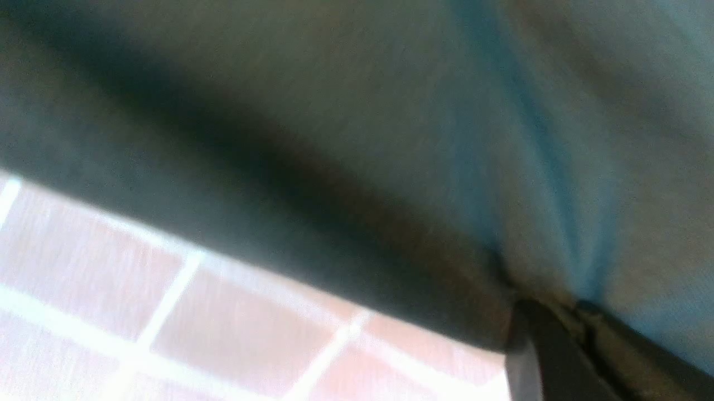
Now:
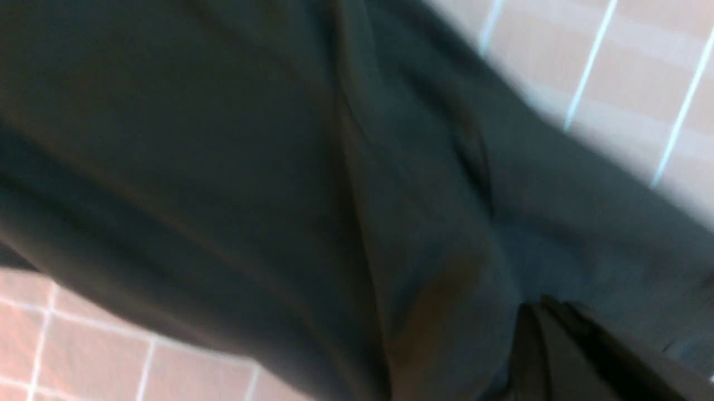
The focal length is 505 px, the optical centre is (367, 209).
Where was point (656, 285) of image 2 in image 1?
out of view
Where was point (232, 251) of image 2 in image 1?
out of view
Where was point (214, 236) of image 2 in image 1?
out of view
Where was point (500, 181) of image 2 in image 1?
out of view
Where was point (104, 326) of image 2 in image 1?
out of view
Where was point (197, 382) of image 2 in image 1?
out of view
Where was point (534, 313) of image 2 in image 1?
on the gripper
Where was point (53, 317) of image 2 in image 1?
out of view
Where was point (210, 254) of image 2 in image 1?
out of view
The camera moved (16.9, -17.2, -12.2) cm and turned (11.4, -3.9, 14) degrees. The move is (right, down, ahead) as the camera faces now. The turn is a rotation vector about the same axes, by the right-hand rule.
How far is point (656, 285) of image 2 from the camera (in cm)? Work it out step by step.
Same point in image 1: out of view, so can't triangulate
Depth ≈ 23.2 cm
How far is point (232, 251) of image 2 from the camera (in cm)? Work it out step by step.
Same point in image 1: out of view, so can't triangulate
Depth ≈ 22.0 cm
